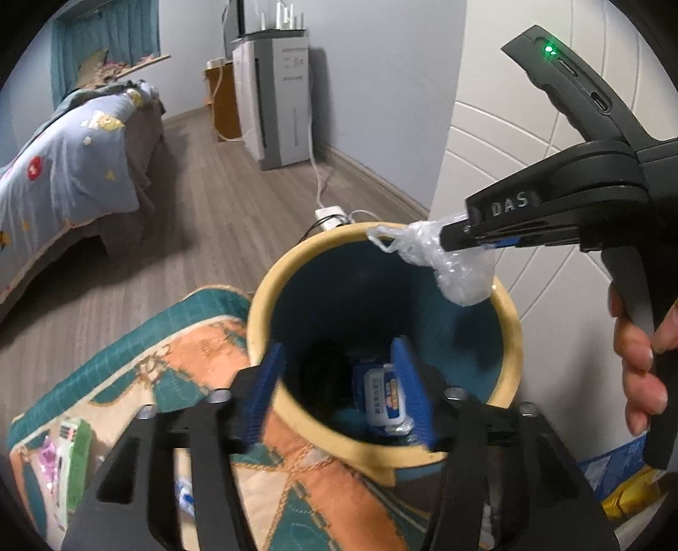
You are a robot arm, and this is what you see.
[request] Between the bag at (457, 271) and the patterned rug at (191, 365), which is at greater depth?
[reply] the patterned rug
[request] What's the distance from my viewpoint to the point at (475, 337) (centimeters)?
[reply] 27.5 cm
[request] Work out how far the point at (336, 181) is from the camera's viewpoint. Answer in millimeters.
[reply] 926 mm
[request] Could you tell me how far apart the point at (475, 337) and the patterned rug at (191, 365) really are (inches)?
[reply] 12.0 in
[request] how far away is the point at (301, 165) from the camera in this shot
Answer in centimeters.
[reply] 102.1 cm
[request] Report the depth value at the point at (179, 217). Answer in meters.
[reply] 0.783 m
